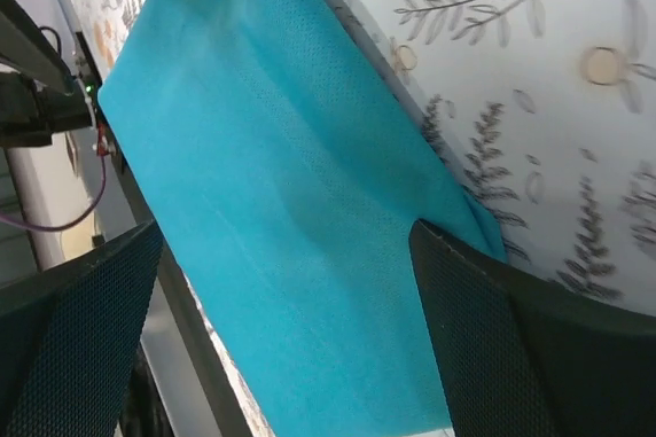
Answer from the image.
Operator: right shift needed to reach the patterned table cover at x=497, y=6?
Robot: Yes.
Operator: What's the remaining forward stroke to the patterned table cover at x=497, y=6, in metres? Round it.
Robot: Close to 0.02 metres.
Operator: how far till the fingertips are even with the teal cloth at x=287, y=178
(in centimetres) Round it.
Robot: 4 centimetres ahead.
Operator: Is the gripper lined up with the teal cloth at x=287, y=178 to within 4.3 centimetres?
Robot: Yes.
